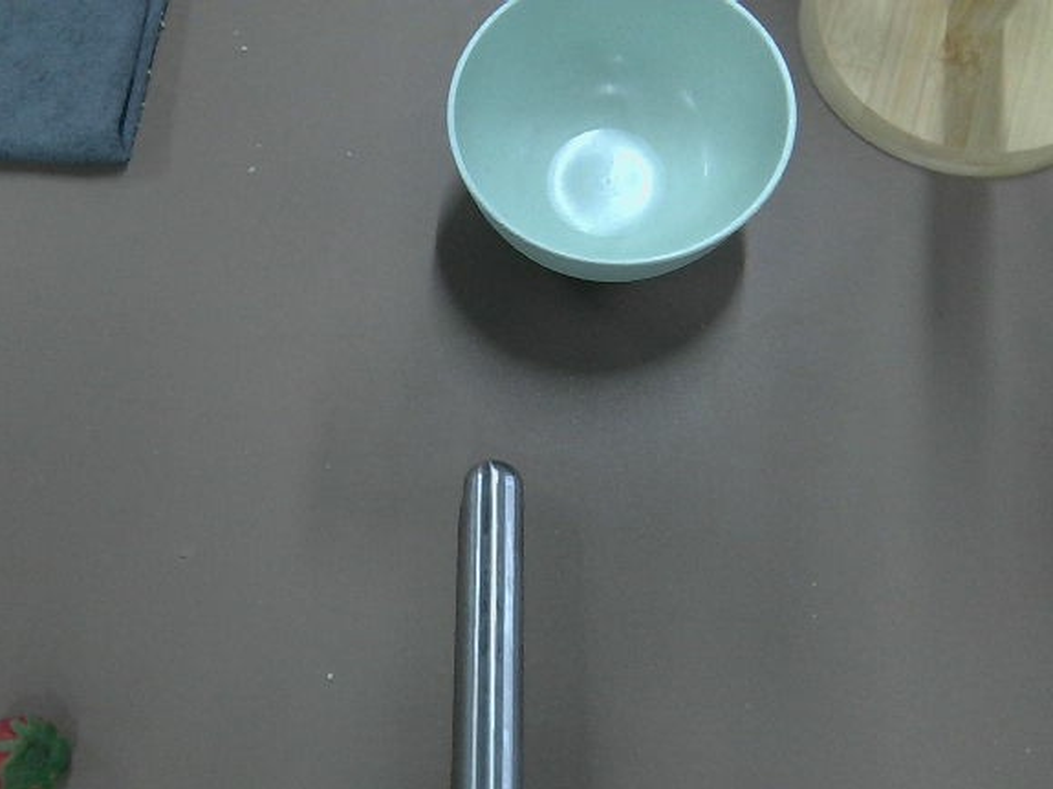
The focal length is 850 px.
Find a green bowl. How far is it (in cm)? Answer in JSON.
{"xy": [623, 129], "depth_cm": 37.9}
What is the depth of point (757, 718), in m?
0.32
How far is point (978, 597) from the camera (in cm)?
32.7
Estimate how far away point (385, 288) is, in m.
0.38
